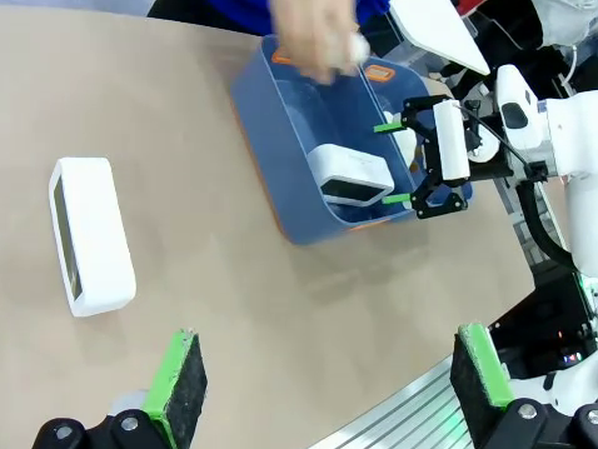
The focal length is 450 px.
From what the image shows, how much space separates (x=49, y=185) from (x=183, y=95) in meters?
0.224

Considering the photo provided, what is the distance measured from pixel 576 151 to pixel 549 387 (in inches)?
26.66

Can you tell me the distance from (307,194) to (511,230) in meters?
0.742

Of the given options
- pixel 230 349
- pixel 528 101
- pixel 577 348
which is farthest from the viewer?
pixel 577 348

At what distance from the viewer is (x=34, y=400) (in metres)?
0.330

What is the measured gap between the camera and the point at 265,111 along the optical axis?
1.843ft

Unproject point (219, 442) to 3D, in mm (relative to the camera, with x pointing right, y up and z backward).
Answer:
(-84, -222, -423)

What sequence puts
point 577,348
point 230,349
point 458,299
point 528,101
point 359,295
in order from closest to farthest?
point 528,101
point 230,349
point 359,295
point 458,299
point 577,348

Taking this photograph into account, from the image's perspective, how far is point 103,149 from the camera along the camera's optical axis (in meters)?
0.464

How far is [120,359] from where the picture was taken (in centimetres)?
39.7

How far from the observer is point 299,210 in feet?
1.796

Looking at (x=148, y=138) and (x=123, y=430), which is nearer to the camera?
(x=123, y=430)

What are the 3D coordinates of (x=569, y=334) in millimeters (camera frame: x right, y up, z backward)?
(1347, -560, -1944)

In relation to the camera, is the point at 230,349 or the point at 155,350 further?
the point at 230,349

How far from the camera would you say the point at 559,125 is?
1.332ft

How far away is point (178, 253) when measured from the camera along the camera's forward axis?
48.0 centimetres

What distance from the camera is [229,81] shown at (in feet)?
2.052

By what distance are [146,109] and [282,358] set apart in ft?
1.105

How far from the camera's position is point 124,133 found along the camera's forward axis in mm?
489

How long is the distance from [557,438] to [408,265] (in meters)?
0.657

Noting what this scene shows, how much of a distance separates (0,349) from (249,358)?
263 millimetres

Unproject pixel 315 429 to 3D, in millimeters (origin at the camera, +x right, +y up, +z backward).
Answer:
(17, -243, -500)

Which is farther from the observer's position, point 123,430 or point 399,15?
point 399,15
